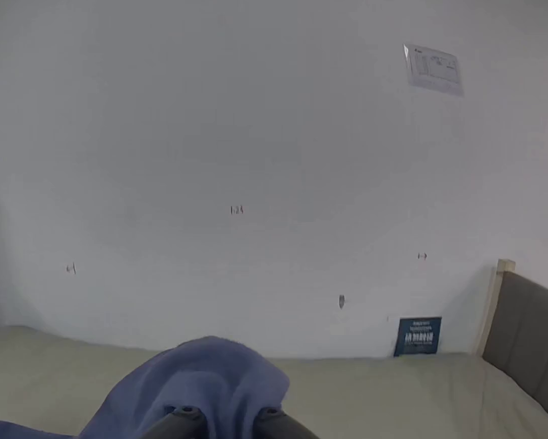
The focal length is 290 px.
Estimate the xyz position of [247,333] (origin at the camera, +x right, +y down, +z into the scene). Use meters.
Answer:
(-0.082, 0.375, 0.894)

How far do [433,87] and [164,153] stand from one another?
3.027ft

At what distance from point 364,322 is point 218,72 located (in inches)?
36.88

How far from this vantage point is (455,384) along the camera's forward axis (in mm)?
655

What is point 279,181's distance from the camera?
2.837ft

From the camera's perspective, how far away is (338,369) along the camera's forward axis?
78.3 cm

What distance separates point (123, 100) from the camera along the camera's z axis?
839mm

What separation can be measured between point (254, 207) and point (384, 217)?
41.0cm

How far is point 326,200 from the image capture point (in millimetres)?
871

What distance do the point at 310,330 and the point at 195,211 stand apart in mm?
538

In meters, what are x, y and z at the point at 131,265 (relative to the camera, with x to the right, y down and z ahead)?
(-0.479, 0.146, 0.877)

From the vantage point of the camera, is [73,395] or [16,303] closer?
[73,395]

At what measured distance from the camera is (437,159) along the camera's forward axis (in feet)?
2.829

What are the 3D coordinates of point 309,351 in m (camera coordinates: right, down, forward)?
(0.130, 0.441, 0.901)

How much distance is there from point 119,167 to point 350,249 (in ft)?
2.612

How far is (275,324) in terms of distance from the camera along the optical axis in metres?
0.894

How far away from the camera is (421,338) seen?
899mm

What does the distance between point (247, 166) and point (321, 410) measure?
0.706 metres

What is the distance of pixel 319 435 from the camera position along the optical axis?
1.653ft

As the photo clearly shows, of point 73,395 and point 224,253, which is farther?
point 224,253
